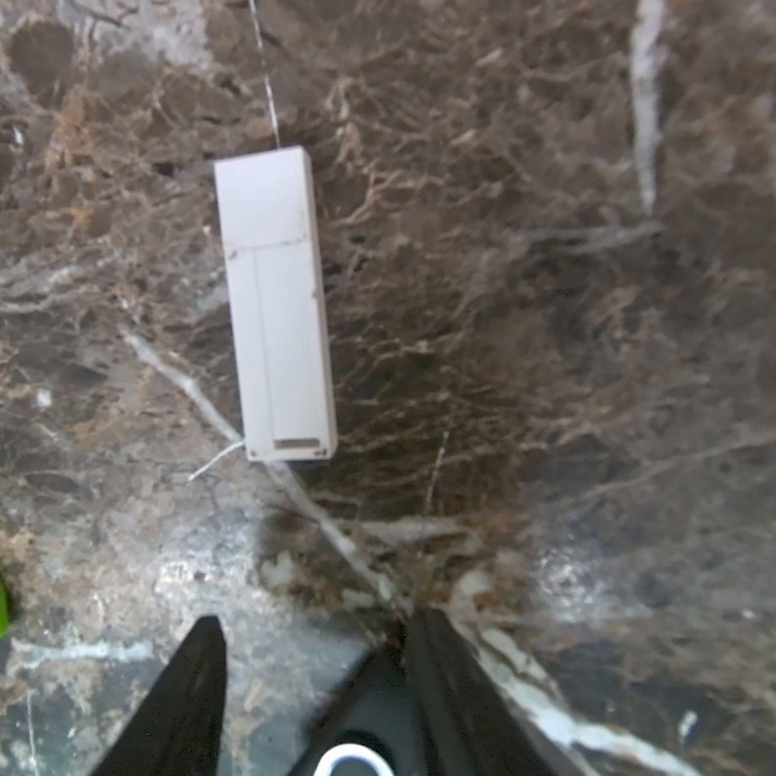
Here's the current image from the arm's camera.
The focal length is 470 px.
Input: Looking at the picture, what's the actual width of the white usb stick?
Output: 2 centimetres
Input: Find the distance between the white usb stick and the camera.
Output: 9 centimetres
